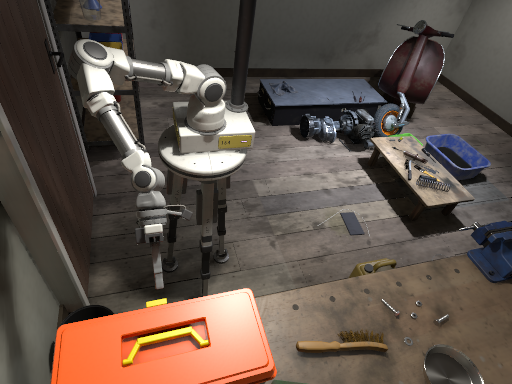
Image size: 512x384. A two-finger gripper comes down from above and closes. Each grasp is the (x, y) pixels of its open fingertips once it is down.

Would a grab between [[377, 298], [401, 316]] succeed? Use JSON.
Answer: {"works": true}

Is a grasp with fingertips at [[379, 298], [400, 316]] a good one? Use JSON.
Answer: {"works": true}

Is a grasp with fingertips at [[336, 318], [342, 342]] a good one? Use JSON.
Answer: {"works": false, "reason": "finger_hits_object"}

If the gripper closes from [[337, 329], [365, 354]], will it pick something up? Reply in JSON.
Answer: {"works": true}

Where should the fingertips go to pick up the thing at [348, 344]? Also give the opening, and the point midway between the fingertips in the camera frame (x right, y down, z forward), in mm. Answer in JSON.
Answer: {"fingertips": [[336, 329], [342, 355]], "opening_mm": 69, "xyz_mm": [225, 404, 892]}

